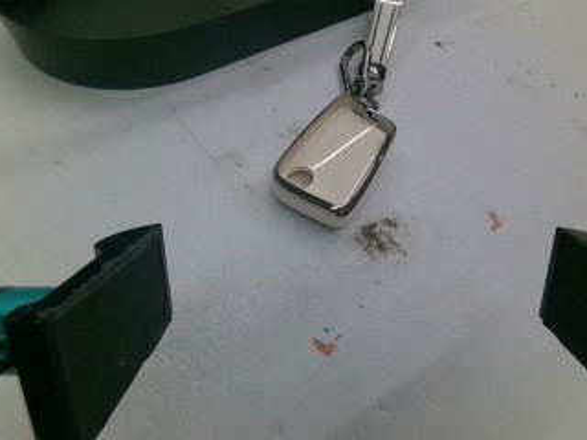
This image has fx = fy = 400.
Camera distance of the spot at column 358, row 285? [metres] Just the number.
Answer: 0.163
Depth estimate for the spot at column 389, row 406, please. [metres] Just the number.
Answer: 0.138
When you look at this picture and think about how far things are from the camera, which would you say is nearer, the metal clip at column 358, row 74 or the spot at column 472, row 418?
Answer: spot at column 472, row 418
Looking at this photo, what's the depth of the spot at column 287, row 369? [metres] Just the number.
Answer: 0.145
